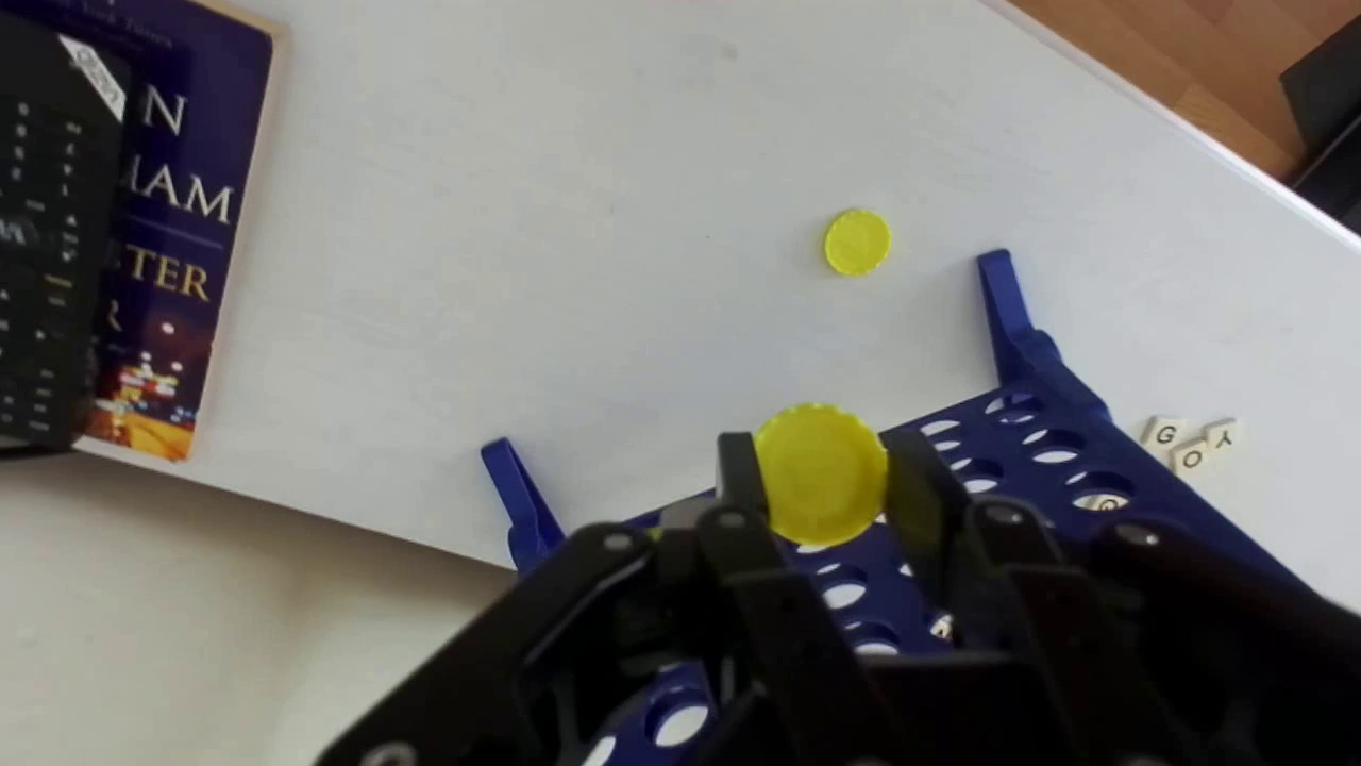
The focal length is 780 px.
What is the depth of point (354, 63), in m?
0.314
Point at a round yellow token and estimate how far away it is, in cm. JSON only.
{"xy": [857, 240], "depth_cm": 37.2}
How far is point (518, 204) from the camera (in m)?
0.348
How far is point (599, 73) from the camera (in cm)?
32.6
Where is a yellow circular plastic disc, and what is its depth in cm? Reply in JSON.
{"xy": [820, 450], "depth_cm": 17.3}
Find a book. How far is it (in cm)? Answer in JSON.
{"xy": [196, 46], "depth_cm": 29.8}
